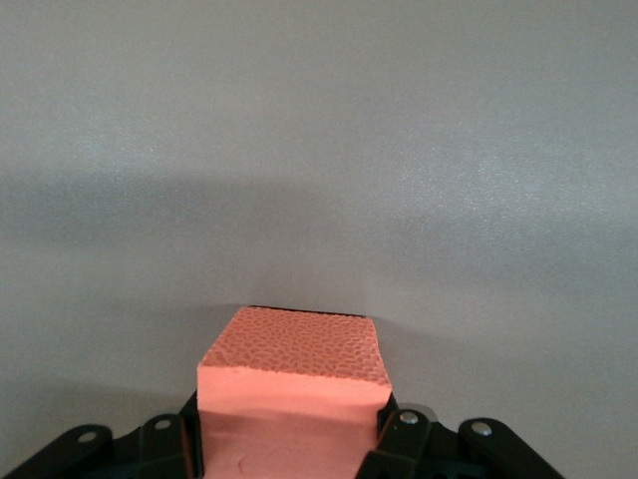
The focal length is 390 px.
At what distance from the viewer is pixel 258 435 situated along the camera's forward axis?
0.115m

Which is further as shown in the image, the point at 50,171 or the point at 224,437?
the point at 50,171

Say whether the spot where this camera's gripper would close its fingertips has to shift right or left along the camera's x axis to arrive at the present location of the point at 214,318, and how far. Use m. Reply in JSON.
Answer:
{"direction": "left", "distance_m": 0.039}

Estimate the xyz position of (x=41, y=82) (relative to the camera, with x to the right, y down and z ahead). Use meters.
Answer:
(-0.123, -0.070, 0.167)

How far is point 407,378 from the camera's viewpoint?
0.599ft

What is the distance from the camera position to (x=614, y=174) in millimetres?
172

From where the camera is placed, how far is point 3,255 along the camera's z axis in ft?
0.577

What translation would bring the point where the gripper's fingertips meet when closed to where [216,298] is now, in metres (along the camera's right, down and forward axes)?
(-0.037, -0.033, 0.014)

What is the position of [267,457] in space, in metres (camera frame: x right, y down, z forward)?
(-0.016, 0.066, 0.117)

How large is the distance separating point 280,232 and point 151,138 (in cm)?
7.1

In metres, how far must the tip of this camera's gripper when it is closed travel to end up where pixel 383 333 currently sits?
0.046

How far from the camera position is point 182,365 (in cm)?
18.2

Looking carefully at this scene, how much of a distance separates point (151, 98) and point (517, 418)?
0.742 ft

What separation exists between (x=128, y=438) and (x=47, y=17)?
0.174 m

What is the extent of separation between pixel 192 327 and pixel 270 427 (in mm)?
80

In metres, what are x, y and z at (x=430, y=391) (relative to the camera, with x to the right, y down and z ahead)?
(0.052, 0.072, 0.183)

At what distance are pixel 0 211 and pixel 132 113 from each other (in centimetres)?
7.6

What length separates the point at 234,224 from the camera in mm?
174

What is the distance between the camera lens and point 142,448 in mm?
101

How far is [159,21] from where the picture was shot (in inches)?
6.49

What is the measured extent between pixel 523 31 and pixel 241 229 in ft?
0.495

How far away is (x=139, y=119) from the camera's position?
16.9cm

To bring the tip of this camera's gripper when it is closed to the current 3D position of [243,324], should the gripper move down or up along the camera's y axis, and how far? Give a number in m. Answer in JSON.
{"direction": "up", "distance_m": 0.027}

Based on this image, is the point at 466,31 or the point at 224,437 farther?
the point at 466,31

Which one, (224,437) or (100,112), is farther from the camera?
(100,112)
